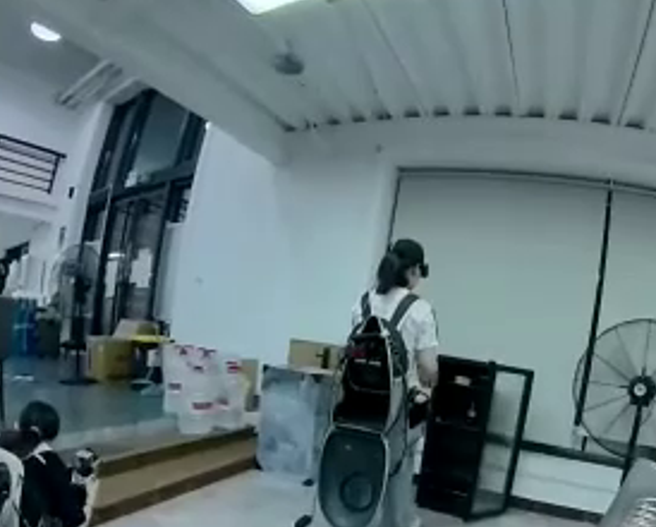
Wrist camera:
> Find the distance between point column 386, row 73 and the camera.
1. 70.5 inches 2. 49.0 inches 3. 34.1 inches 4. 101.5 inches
4.
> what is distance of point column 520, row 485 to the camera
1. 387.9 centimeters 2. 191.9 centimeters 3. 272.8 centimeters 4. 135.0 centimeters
2.
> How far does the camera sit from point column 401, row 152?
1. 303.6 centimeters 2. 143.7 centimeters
1.
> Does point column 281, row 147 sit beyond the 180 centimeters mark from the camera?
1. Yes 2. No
1.
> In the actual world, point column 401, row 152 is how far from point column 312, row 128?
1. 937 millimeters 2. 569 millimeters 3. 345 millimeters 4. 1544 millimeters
1.
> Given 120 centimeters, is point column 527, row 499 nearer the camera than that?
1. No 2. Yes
1.
